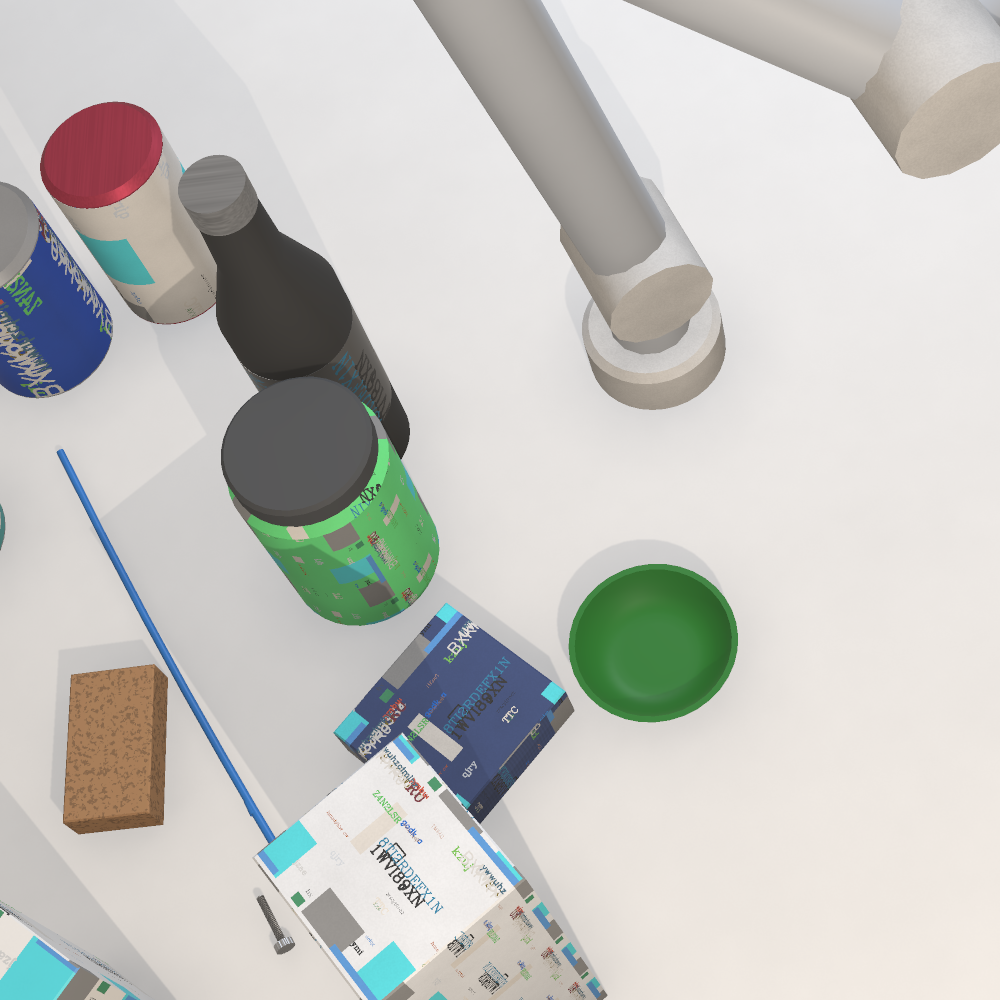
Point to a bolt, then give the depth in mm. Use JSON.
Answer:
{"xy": [276, 929], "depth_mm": 890}

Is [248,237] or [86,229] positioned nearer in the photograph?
[248,237]

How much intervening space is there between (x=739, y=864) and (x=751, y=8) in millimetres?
403

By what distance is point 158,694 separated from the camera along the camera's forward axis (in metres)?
0.948

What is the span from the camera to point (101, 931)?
91.4 centimetres

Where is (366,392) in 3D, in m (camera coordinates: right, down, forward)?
(-0.066, -0.053, 0.933)

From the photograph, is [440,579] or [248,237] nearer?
[248,237]

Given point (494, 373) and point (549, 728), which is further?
point (494, 373)

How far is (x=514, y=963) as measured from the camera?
73.4 centimetres

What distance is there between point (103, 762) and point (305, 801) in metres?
0.101

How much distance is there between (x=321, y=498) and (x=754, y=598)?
223 millimetres

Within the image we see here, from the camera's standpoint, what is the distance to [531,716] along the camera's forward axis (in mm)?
888

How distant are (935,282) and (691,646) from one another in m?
0.235

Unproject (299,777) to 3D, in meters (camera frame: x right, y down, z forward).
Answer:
(-0.098, 0.136, 0.928)

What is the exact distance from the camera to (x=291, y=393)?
87.2 cm

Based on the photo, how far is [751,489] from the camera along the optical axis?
0.948m

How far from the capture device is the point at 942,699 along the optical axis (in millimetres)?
882

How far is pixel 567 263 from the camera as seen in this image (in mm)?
1029
